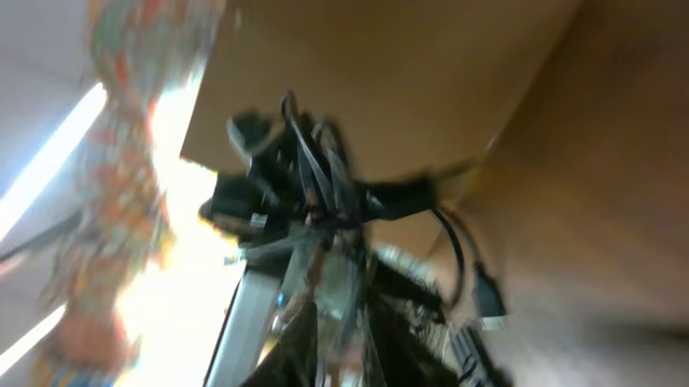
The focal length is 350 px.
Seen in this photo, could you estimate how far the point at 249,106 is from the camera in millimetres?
915

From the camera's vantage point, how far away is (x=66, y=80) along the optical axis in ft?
7.401

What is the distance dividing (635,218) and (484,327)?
1.075ft

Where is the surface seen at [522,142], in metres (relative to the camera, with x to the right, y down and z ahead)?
(0.417, -0.116, 0.800)

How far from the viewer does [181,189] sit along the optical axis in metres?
2.479

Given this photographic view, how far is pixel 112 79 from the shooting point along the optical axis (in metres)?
2.282

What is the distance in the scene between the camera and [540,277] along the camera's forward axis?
1.938 ft

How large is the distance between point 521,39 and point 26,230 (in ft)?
10.644

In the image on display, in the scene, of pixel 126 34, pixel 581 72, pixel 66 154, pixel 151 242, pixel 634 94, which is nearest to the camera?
pixel 634 94

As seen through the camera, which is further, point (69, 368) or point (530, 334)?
point (69, 368)

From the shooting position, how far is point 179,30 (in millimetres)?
2203

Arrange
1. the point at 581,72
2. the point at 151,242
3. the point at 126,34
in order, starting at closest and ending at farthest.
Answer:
the point at 581,72 < the point at 126,34 < the point at 151,242

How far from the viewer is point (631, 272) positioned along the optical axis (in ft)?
1.473

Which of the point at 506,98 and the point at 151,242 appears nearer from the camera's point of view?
the point at 506,98

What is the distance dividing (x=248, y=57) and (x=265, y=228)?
0.569m

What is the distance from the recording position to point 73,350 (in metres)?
2.912

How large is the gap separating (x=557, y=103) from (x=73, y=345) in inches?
147.81

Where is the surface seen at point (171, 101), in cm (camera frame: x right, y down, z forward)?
(-113.5, -61.1, 232.7)

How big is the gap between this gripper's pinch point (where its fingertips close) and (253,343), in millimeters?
397

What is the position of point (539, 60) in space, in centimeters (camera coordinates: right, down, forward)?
(48.9, -32.6, 85.4)

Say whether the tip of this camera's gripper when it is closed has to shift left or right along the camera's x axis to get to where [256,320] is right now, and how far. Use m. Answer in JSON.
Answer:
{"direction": "left", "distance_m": 0.109}

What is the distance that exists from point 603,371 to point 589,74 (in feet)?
1.757

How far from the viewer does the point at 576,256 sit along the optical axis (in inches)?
21.22

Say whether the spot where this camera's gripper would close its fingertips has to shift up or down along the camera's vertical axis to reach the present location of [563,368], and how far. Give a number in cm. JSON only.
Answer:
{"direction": "down", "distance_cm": 21.2}

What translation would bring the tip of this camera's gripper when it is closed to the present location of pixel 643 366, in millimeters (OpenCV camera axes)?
(345, 163, 302)

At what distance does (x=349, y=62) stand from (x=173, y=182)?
2.015m

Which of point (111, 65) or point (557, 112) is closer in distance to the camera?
point (557, 112)
